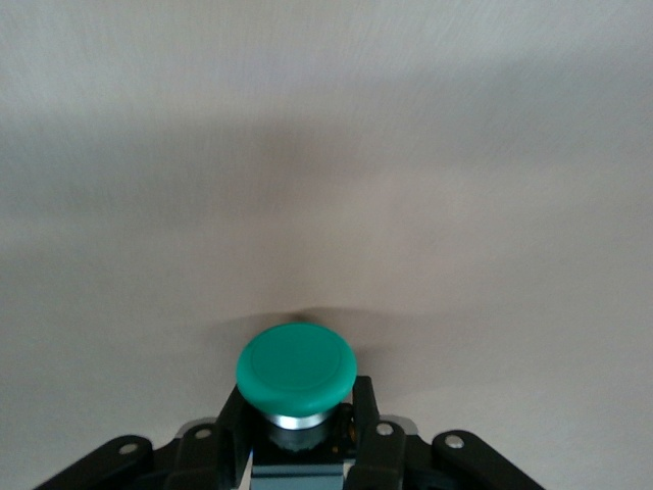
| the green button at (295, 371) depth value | 14 centimetres |
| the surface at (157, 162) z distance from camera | 13 centimetres |
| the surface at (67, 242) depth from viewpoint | 14 centimetres |
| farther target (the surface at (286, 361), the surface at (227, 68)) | the surface at (286, 361) |
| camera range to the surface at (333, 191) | 13 centimetres |
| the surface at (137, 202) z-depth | 13 centimetres |
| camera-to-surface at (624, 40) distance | 12 centimetres |
